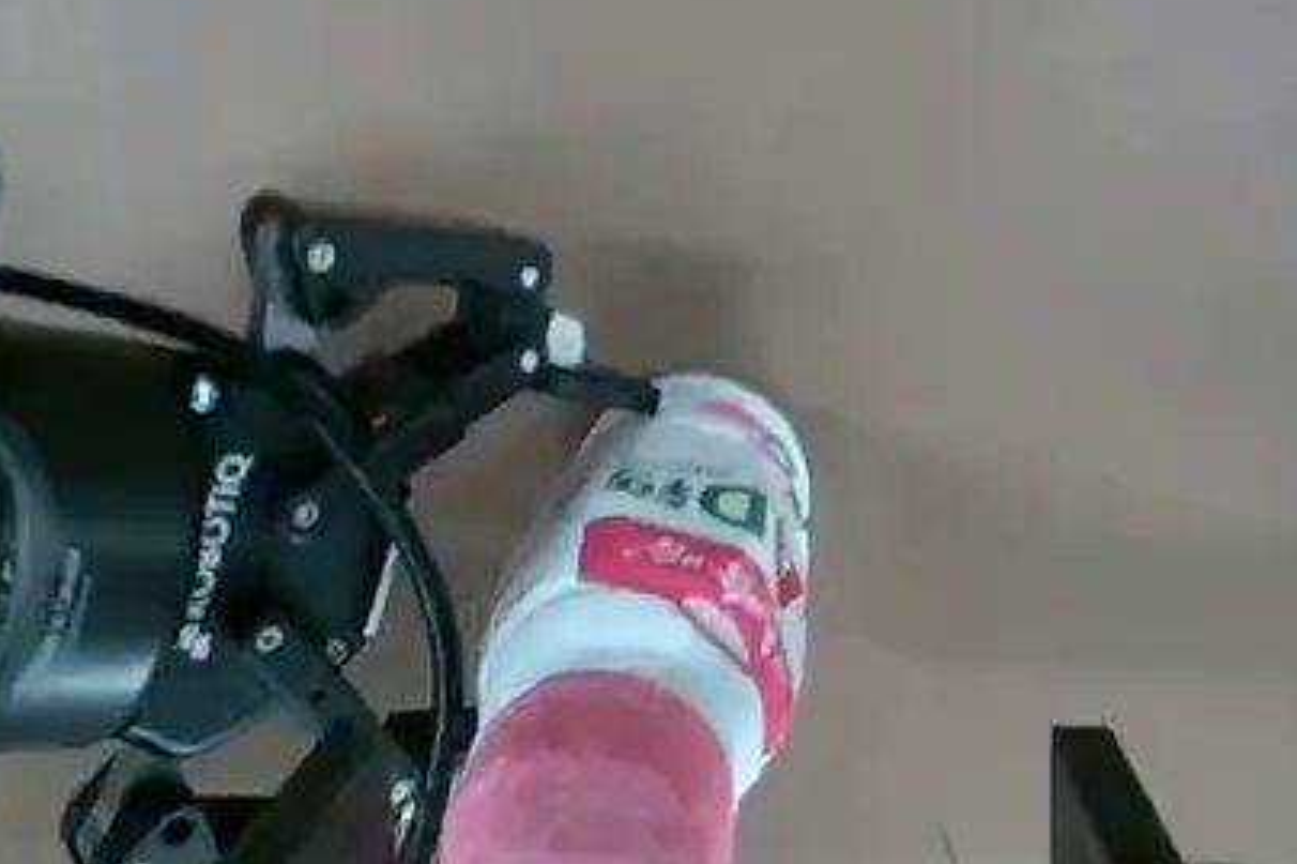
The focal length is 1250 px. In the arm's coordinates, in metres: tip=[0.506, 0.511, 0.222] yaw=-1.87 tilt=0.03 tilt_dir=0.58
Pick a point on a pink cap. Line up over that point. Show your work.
Pink cap: pixel (592, 823)
Where the gripper would land: (767, 548)
Gap right in the picture ≈ -0.021 m
Gap up in the picture ≈ -0.018 m
Picture right, in the arm's axes = (cos(yaw), sin(yaw)) = (cos(-1.87), sin(-1.87)) = (-0.295, -0.956)
Picture up, in the arm's axes = (-sin(yaw), cos(yaw)) = (0.956, -0.295)
Move = gap right · picture right + gap up · picture up = -0.021 · (-0.295, -0.956) + (-0.018) · (0.956, -0.295) = (-0.011, 0.025) m
Goal = tip + move = (0.506, 0.511) + (-0.011, 0.025) = (0.495, 0.536) m
Distance to move = √((-0.011)² + 0.025²) = 0.027 m
Lined up before the move (within 0.02 m)? 0.027 ≥ 0.02, so no
